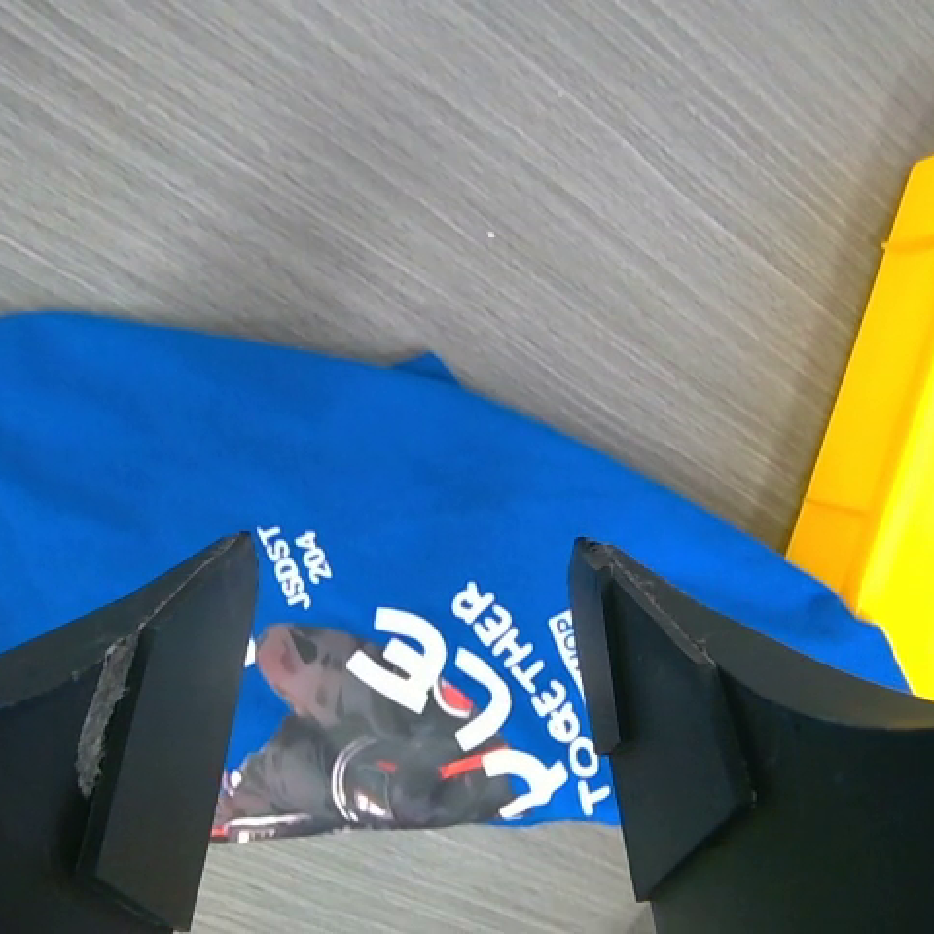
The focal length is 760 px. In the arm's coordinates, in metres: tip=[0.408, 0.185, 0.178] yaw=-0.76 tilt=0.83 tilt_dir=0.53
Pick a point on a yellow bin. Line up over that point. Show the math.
Yellow bin: pixel (896, 514)
Going straight down, the gripper lands at: (322, 488)
Error right in the image ~ 0.232 m
Error up in the image ~ -0.014 m
Image right, in the arm's axes = (cos(yaw), sin(yaw)) = (cos(-0.76), sin(-0.76)) = (0.725, -0.689)
Image up, in the arm's axes = (-sin(yaw), cos(yaw)) = (0.689, 0.725)
Move = error right * image right + error up * image up = 0.232 * (0.725, -0.689) + (-0.014) * (0.689, 0.725) = (0.159, -0.170) m
New position = tip + move = (0.408, 0.185) + (0.159, -0.170) = (0.567, 0.015) m
Length of the move = sqrt(0.159**2 + (-0.170)**2) = 0.233 m
Lined up before the move (within 0.02 m)? 0.233 >= 0.02, so no
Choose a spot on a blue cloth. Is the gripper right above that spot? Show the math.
Blue cloth: pixel (8, 471)
Going straight down, the gripper lands at: (322, 488)
Error right in the image ~ -0.097 m
Error up in the image ~ 0.009 m
Image right, in the arm's axes = (cos(yaw), sin(yaw)) = (cos(-0.76), sin(-0.76)) = (0.725, -0.689)
Image up, in the arm's axes = (-sin(yaw), cos(yaw)) = (0.689, 0.725)
Move = error right * image right + error up * image up = -0.097 * (0.725, -0.689) + 0.009 * (0.689, 0.725) = (-0.064, 0.073) m
New position = tip + move = (0.408, 0.185) + (-0.064, 0.073) = (0.344, 0.258) m
Length of the move = sqrt((-0.064)**2 + 0.073**2) = 0.097 m
Lined up (within 0.02 m)? 0.097 >= 0.02, so no
